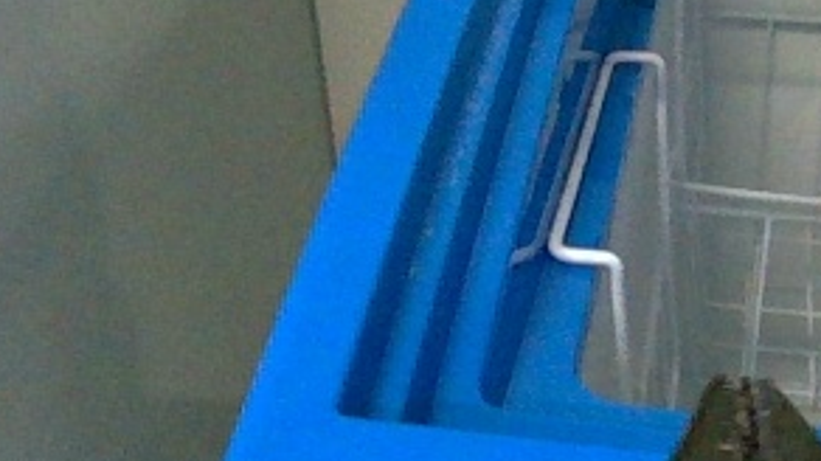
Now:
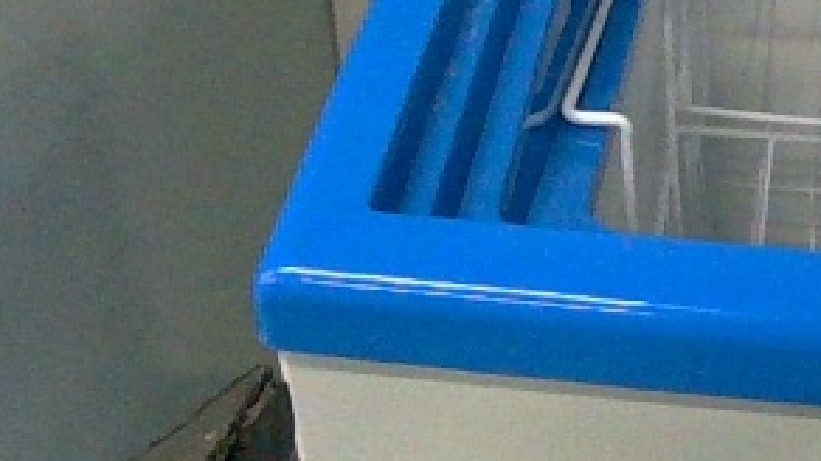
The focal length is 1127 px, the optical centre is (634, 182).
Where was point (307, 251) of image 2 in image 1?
out of view
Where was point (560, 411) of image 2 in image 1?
out of view
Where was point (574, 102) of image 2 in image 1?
[562, 234]
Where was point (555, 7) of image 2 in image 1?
[543, 115]
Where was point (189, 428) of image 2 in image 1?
on the gripper
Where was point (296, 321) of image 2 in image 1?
out of view
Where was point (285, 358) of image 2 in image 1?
out of view
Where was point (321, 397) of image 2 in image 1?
out of view
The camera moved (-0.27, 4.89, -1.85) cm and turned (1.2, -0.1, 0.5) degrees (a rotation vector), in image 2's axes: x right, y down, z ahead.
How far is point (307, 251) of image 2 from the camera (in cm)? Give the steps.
Same point in image 1: out of view, so can't triangulate
Depth by eye ≈ 25.2 cm
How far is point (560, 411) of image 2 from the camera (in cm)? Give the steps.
Same point in image 1: out of view, so can't triangulate
Depth by eye ≈ 25.6 cm
